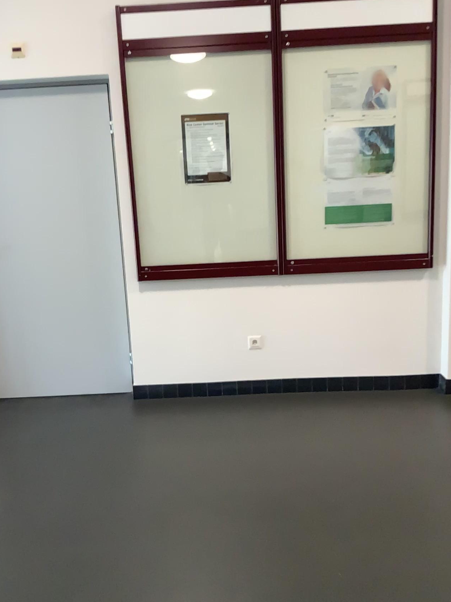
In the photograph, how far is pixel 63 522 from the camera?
2430 millimetres

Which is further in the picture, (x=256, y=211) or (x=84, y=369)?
(x=84, y=369)

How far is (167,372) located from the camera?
377cm

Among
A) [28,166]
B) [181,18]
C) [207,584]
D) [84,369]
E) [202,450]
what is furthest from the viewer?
[84,369]

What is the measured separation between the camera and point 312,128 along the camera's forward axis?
339cm

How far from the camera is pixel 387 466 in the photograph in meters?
2.79

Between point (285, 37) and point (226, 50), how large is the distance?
0.35m

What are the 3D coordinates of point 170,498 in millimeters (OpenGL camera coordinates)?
(-247, -884, -2579)

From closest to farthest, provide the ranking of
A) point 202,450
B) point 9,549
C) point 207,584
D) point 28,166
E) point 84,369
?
point 207,584
point 9,549
point 202,450
point 28,166
point 84,369

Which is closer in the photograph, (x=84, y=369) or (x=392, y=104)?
(x=392, y=104)

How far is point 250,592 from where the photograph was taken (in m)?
1.98

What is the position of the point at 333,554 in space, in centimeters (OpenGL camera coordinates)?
(40, -95, -217)

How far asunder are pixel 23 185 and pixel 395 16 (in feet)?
8.04

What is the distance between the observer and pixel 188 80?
3348mm

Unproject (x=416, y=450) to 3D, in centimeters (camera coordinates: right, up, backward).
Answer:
(96, -75, -292)

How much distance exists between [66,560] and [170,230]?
1983 millimetres

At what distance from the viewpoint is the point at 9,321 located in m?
3.79

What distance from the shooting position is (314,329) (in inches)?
145

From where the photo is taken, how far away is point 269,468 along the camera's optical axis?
2.81m

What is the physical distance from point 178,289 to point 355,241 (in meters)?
1.15

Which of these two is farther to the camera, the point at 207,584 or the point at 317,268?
the point at 317,268

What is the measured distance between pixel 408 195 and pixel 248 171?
98cm

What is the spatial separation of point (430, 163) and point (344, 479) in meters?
1.94
